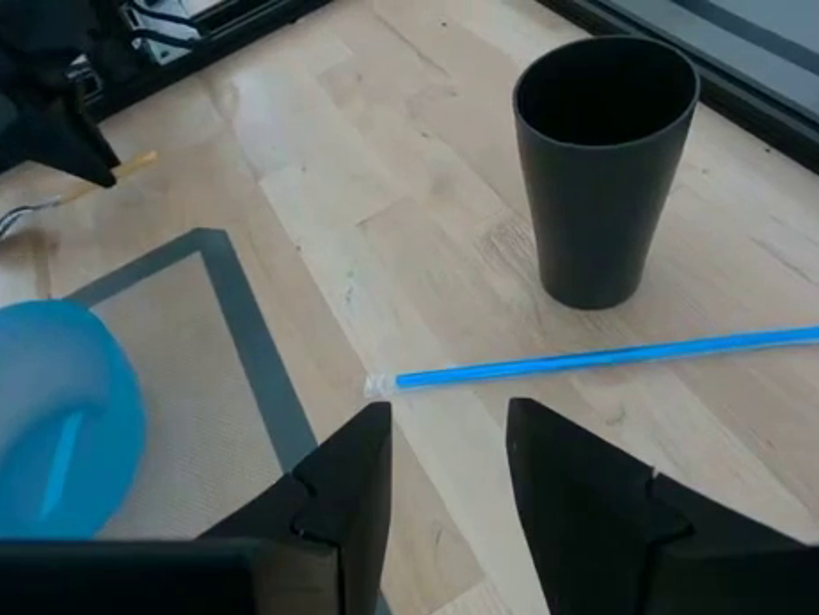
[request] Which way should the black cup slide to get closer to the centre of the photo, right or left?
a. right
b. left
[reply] b.
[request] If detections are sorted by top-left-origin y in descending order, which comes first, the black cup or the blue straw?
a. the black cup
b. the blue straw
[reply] b.
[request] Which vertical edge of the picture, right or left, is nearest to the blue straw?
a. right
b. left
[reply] a.
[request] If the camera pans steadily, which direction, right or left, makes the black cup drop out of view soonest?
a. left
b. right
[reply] a.
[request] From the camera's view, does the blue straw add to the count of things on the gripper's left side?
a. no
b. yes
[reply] a.
